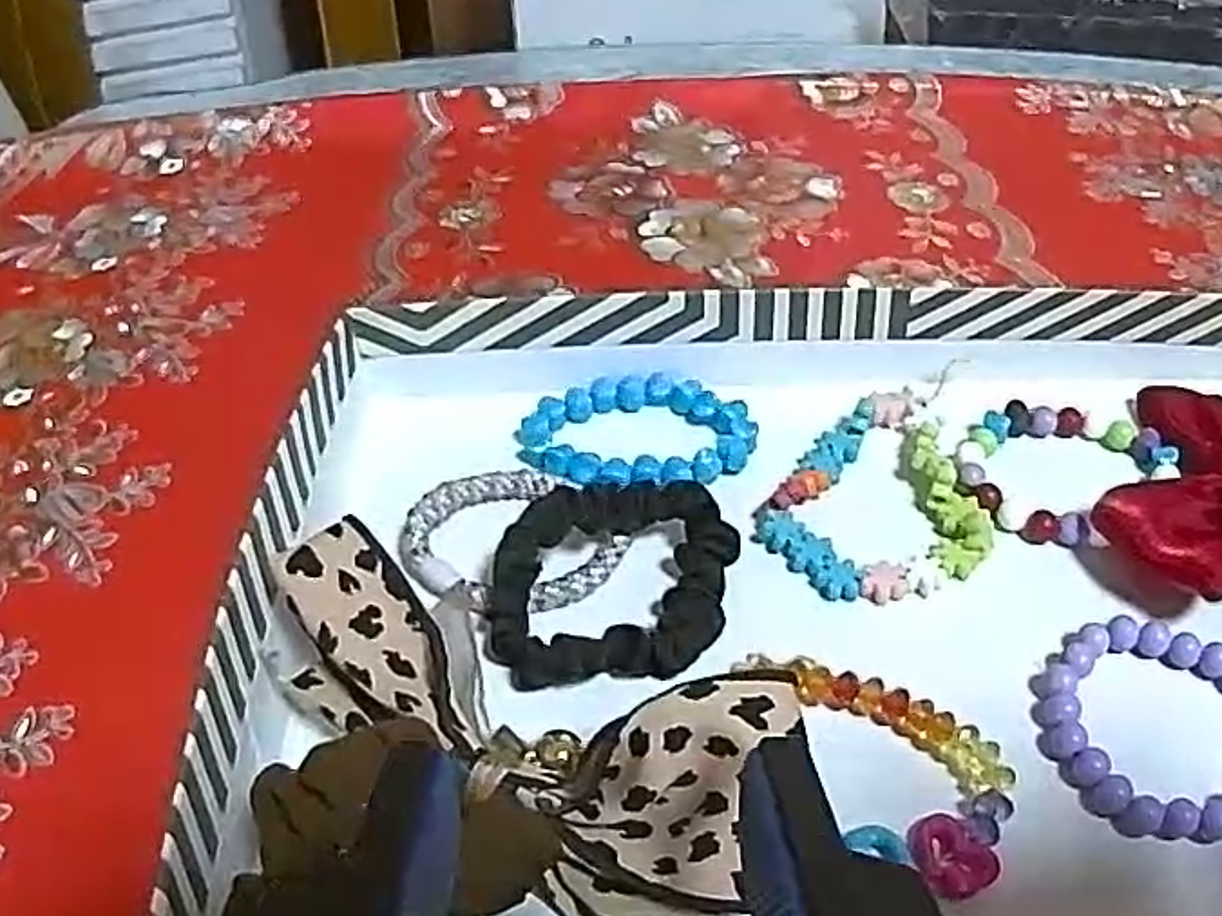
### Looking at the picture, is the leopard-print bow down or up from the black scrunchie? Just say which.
down

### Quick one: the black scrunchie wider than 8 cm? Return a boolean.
false

